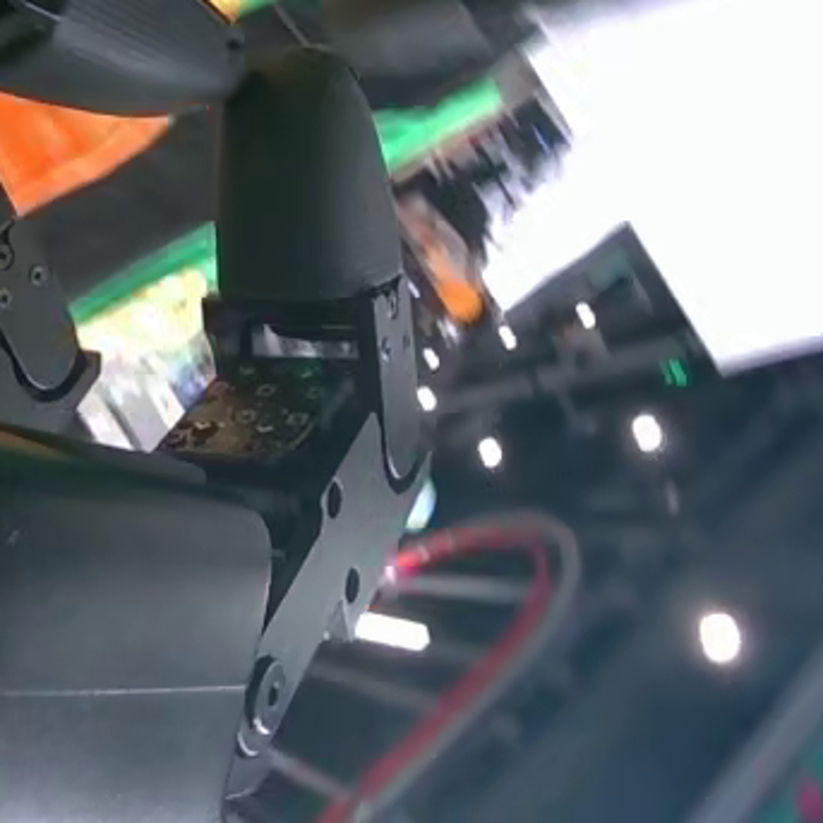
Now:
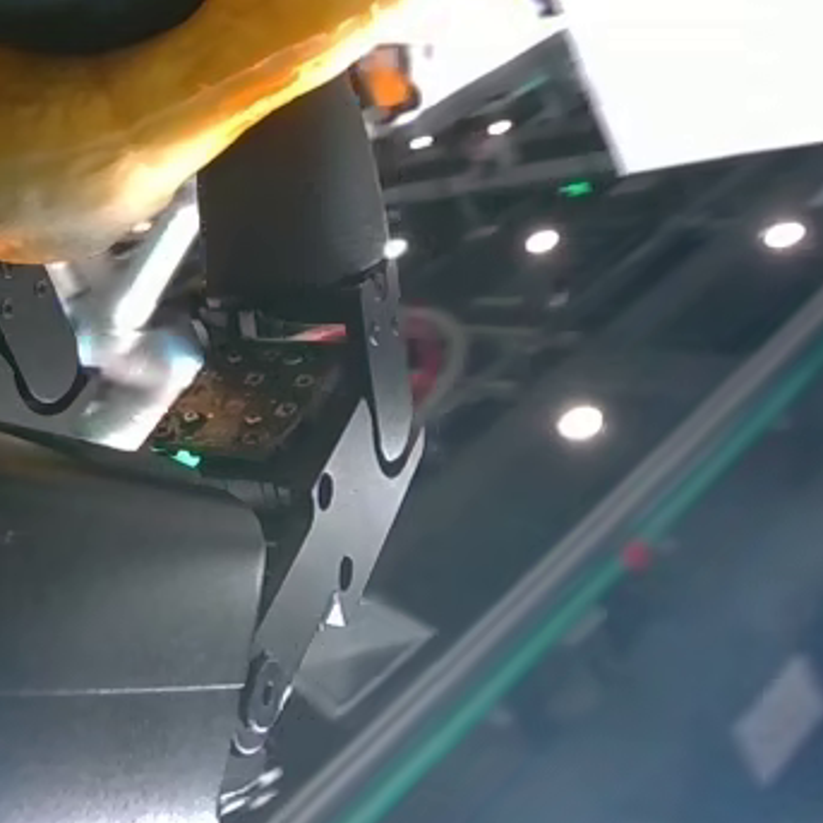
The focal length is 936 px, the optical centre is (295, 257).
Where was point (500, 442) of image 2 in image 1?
[632, 667]
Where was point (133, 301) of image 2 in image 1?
hidden
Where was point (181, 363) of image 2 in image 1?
hidden
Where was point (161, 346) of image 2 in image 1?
hidden
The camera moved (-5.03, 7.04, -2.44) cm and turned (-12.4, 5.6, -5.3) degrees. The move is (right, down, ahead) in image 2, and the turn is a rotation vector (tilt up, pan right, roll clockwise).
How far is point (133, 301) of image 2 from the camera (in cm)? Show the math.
Match in image 1: hidden, so can't triangulate
Estimated depth ≈ 166.0 cm
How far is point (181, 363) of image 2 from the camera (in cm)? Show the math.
Match in image 1: hidden, so can't triangulate
Estimated depth ≈ 174.8 cm
